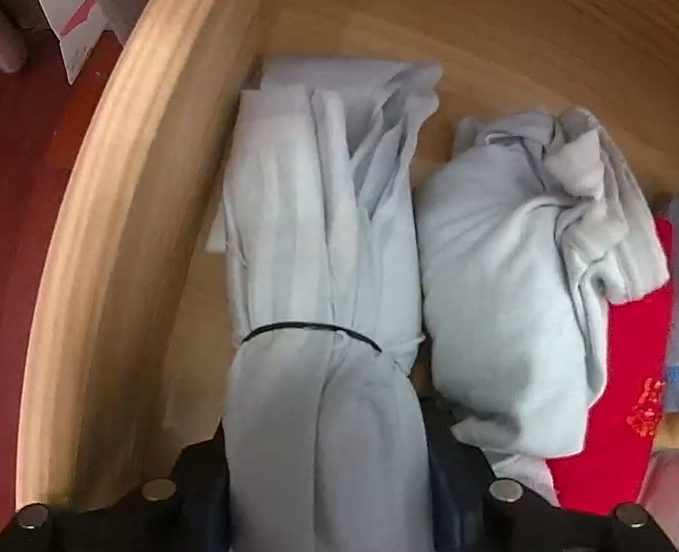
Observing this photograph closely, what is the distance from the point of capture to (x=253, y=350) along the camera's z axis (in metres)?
0.098

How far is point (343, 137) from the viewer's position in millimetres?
110

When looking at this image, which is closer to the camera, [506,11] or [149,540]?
[149,540]

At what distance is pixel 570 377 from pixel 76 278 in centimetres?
11.7

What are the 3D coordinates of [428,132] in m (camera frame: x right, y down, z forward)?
(0.035, -0.055, 0.160)

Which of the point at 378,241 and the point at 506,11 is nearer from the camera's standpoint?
the point at 378,241

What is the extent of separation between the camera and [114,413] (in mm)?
99

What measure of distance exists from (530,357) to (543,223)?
0.036m

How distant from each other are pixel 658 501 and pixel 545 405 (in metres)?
0.099

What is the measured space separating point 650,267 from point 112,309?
0.137 meters

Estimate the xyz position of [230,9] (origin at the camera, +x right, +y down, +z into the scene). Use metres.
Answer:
(-0.028, -0.070, 0.097)

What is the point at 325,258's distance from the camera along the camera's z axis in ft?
0.337

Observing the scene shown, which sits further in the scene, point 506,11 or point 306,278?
point 506,11

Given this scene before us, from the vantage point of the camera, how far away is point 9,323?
0.428 meters

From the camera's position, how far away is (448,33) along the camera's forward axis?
16.4 centimetres

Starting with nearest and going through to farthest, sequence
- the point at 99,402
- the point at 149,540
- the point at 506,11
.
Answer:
the point at 149,540, the point at 99,402, the point at 506,11

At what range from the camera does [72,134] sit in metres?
0.443

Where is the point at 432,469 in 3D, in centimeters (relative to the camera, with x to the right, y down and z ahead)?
(2.1, 4.2, 8.8)

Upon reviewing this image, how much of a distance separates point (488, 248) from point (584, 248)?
0.086 ft

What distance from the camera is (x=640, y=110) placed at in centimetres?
17.6

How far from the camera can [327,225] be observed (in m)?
0.106

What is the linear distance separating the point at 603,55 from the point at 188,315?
230 mm

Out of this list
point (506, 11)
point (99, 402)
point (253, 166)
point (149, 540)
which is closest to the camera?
point (149, 540)
